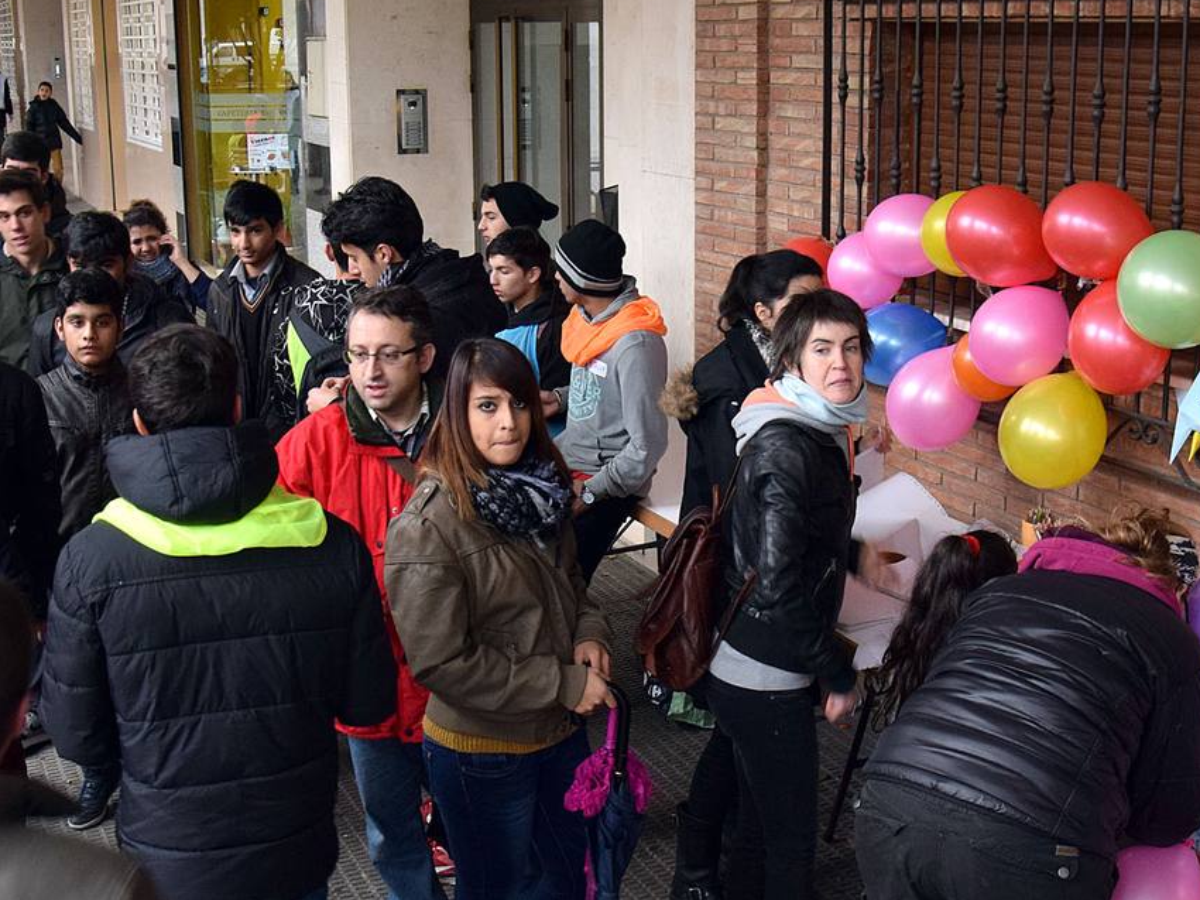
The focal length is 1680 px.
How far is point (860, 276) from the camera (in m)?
5.746
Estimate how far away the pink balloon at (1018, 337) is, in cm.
478.5
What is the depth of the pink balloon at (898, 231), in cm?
549.2
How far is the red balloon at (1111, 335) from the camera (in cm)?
451.2
